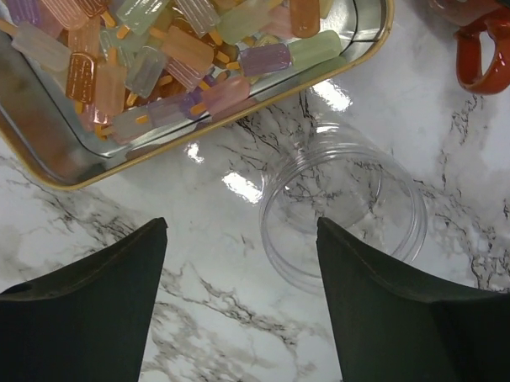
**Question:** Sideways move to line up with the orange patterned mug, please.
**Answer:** Approximately 10.2 centimeters right.

